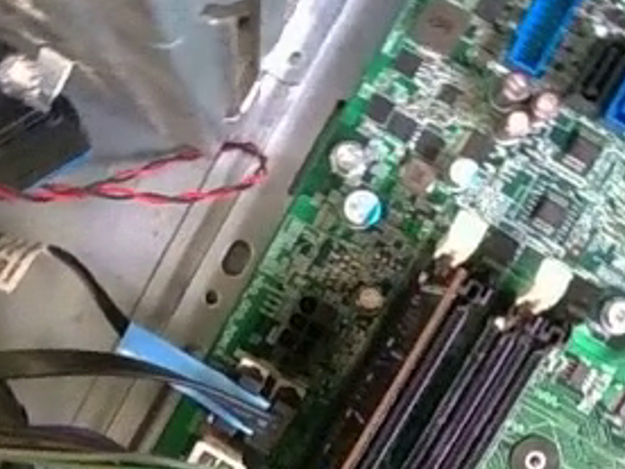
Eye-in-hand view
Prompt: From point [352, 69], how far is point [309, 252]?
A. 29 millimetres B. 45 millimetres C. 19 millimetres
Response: B

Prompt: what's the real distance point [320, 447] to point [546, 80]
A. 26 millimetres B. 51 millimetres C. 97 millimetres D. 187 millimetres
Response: C

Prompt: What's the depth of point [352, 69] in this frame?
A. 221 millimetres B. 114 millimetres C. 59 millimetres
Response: A

